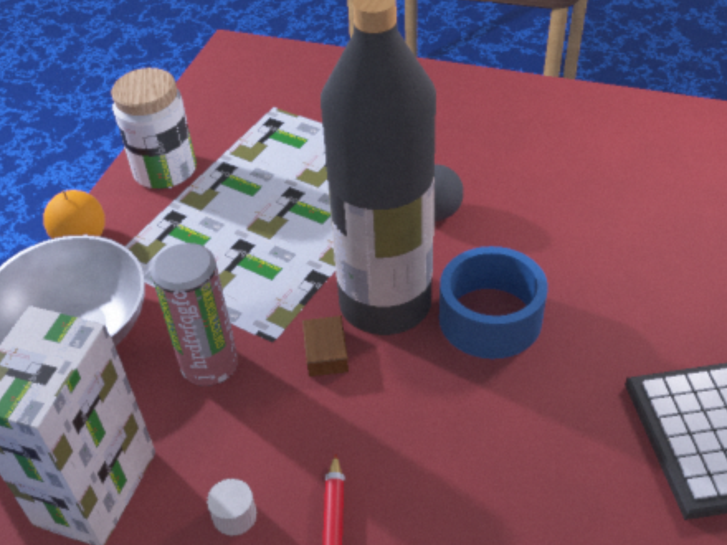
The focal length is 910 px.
**Question:** Verify: the jar seen at <154, 127> has smaller depth from the camera than point <400, 516>. Format: JSON
**Answer:** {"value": false}

**Question:** What's the depth of point <81, 397> in this frame, in centimeters? A rough figure will do. Format: JSON
**Answer:** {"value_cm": 63}

**Question:** Please tell me the depth of the bowl seen at <65, 286> as seen from the camera. Report lengths in centimeters. A rough figure will do. Format: JSON
**Answer:** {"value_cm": 89}

**Question:** Find the distance between the block seen at <324, 345> and the camera. Report lengths in centimeters. A rough figure will do. Format: JSON
**Answer:** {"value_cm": 81}

